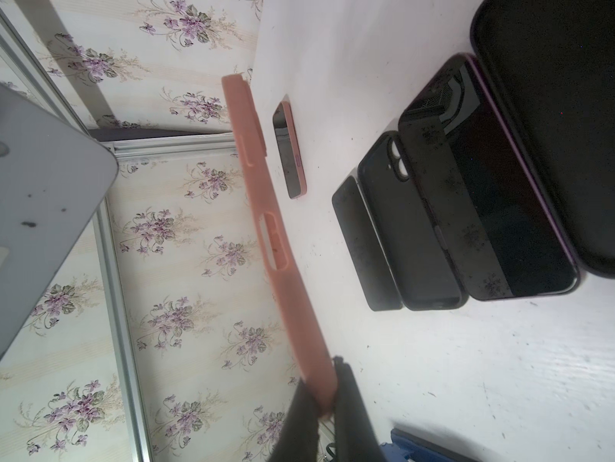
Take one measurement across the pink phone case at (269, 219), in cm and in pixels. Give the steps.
True size ≈ 13.9 cm
Edge pixels: (226, 76), (328, 412)
Size in the image = √((328 - 226)² + (412 - 76)²) = 351 px
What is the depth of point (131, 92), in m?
0.617
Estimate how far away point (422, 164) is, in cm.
20.8
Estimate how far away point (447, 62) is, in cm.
17.4
